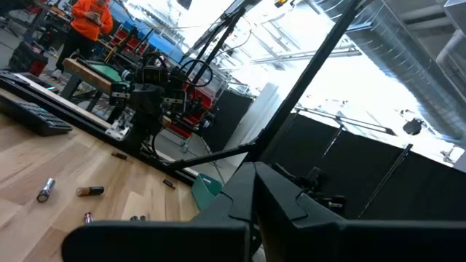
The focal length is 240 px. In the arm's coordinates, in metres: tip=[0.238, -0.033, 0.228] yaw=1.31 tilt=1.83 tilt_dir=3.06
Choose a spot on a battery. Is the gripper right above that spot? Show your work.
Battery: pixel (44, 193)
Spot straight below the gripper: below the image
Offset right in the image ≈ -0.203 m
Offset up in the image ≈ 0.237 m
Image right, in the arm's axes = (cos(yaw), sin(yaw)) = (cos(1.31), sin(1.31)) = (0.258, 0.966)
Image up, in the arm's axes = (-sin(yaw), cos(yaw)) = (-0.966, 0.258)
Move = offset right × image right + offset up × image up = -0.203 × (0.258, 0.966) + 0.237 × (-0.966, 0.258) = (-0.281, -0.135) m
Target = tip + move = (0.238, -0.033) + (-0.281, -0.135) = (-0.043, -0.168) m
Distance to move = √((-0.281)² + (-0.135)²) = 0.312 m
Lined up (within 0.02 m)? 0.312 ≥ 0.02, so no
